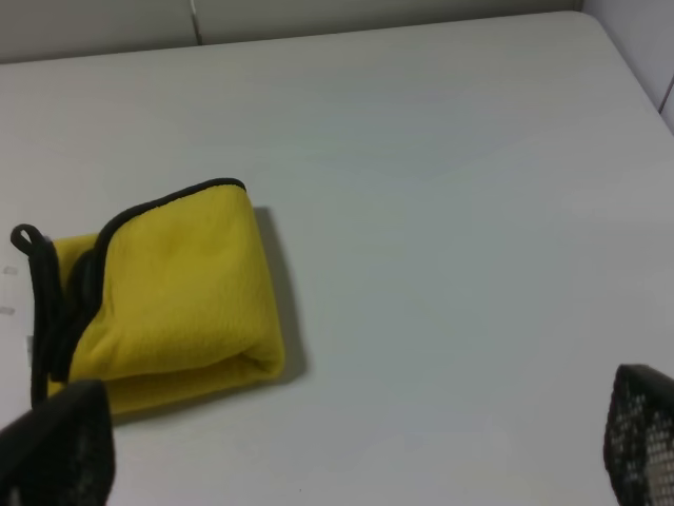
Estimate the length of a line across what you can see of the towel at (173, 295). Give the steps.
Real size: about 15.8 cm
Edge pixels: (34, 328), (269, 273)
Size in the image = sqrt((269 - 34)^2 + (328 - 273)^2) = 241 px
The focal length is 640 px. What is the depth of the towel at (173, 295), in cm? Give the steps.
Distance = focal length * real size / size in the image = 640 * 15.8 / 241 = 42.0 cm
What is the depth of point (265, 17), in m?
0.70
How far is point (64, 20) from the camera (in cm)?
67.1
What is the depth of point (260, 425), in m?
0.41
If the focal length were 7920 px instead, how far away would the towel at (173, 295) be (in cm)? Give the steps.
Distance = focal length * real size / size in the image = 7920 * 15.8 / 241 = 519.2 cm
